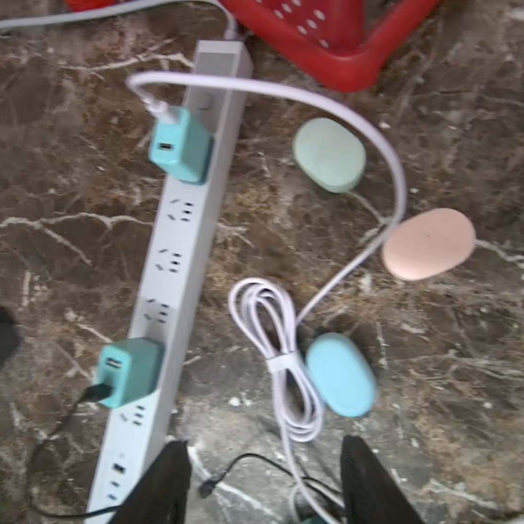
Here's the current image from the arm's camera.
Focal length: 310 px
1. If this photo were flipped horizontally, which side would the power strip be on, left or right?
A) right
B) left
A
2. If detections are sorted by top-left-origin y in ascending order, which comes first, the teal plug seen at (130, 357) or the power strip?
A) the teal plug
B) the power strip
B
